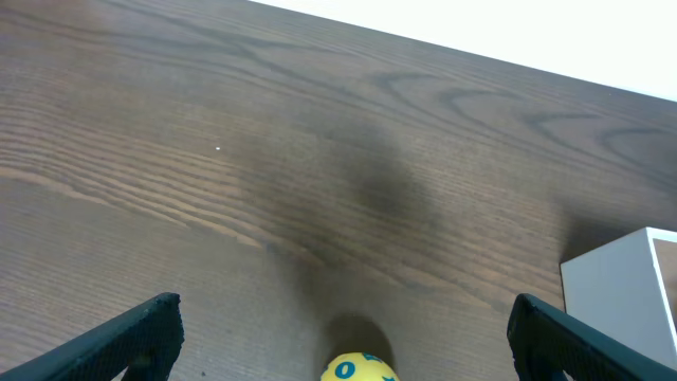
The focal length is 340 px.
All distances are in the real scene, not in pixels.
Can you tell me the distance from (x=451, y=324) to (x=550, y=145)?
0.26 metres

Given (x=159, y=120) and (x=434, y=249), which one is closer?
(x=434, y=249)

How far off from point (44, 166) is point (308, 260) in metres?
0.28

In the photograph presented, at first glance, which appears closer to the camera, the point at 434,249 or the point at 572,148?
the point at 434,249

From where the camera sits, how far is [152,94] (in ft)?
1.30

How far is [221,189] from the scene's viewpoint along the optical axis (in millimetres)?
348

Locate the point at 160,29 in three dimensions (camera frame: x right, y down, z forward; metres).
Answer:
(-0.240, -0.214, 0.448)

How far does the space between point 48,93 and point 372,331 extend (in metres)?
0.43

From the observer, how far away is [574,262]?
1.066 ft

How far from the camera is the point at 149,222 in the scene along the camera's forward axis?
0.33 metres

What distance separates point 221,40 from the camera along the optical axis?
1.473ft

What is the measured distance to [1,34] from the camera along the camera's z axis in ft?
1.37

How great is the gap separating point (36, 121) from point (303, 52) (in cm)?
30.9

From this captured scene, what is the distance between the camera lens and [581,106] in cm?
45.5

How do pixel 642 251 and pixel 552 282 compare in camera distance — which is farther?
pixel 552 282

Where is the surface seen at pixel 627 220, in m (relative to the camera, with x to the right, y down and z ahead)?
(0.317, 0.033, 0.378)

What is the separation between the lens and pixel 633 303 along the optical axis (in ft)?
0.86
